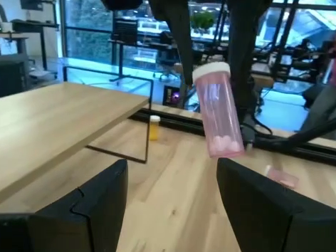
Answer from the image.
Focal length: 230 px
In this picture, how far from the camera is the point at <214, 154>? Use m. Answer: About 0.171 m.
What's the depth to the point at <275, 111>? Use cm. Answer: About 345.3 cm.
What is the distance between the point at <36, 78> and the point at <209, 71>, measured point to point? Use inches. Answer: About 171.1 in.
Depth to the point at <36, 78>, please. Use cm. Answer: About 377.8 cm.
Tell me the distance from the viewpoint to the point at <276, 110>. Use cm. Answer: About 350.0 cm.
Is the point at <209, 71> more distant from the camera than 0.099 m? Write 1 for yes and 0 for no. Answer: 1
